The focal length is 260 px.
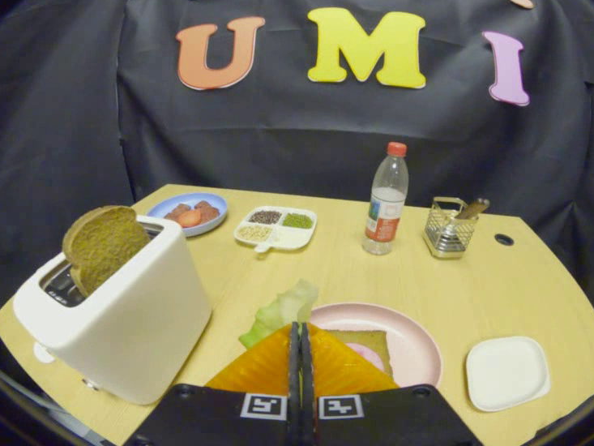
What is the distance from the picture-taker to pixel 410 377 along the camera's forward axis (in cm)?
22.8

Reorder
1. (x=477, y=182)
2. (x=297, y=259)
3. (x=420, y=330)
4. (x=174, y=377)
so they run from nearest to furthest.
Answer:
(x=174, y=377), (x=420, y=330), (x=297, y=259), (x=477, y=182)

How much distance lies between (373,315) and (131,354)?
28.6 centimetres

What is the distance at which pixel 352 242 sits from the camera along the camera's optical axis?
515mm

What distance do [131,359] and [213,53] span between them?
0.91 meters

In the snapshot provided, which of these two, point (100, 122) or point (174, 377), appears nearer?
point (174, 377)

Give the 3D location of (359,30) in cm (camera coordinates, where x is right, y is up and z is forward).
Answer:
(17.3, 64.9, 54.3)

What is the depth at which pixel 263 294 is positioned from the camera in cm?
37.8

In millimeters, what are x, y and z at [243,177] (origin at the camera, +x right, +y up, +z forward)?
(-178, 168, 839)

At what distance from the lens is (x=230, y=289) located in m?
0.39

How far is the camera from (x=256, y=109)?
0.72 meters

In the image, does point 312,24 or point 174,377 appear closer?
point 174,377

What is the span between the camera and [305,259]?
1.521 feet

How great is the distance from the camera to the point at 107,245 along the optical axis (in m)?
0.19

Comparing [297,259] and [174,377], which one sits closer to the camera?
[174,377]

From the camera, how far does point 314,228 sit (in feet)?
1.81

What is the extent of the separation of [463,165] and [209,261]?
78.0 cm

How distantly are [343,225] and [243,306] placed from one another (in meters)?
0.32

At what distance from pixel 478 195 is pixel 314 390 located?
35.47 inches

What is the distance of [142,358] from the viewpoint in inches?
7.00

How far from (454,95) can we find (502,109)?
0.18 m

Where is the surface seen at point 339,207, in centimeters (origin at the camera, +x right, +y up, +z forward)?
(11.0, 4.6, 66.6)

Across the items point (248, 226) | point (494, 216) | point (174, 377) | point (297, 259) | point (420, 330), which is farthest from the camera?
point (494, 216)
